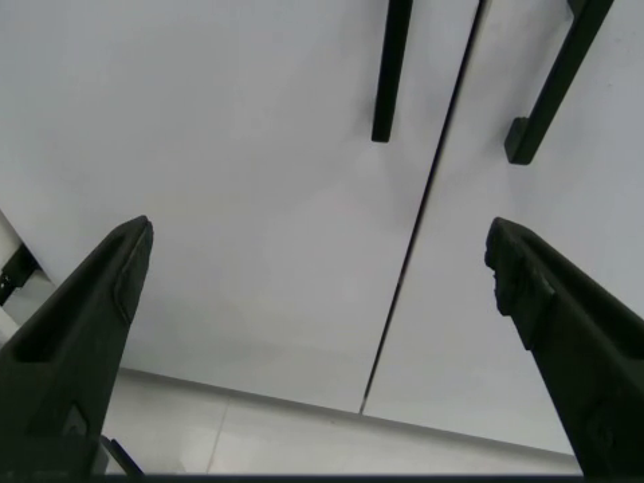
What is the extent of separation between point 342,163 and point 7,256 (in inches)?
15.30

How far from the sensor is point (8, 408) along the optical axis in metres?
0.062

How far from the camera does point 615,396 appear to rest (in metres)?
0.078

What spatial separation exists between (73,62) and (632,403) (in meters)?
0.321

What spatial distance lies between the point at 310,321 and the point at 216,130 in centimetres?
24.2

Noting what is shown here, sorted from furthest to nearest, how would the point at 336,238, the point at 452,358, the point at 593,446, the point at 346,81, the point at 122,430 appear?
1. the point at 122,430
2. the point at 452,358
3. the point at 336,238
4. the point at 346,81
5. the point at 593,446

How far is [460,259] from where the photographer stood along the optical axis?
363 mm

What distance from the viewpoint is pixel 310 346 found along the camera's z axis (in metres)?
0.507

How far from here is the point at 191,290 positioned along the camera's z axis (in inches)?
17.89

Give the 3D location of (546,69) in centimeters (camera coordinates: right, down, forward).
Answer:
(12.0, -9.3, 24.2)

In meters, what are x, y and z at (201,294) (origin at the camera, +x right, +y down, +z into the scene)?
(-0.128, 0.057, 0.456)

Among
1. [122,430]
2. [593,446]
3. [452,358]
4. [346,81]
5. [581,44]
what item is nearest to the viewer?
[593,446]

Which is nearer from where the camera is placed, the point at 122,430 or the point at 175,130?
the point at 175,130

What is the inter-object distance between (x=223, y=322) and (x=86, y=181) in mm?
218

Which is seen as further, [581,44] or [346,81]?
[346,81]

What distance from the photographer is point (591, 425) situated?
0.084m

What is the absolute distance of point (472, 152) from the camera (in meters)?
0.287

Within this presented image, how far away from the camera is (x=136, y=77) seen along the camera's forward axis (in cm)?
27.3

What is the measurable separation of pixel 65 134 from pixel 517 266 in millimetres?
329

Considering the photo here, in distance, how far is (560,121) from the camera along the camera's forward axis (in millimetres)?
265

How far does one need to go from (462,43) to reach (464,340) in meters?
0.304

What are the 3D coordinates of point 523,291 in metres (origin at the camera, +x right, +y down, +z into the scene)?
(0.048, 0.012, 0.108)
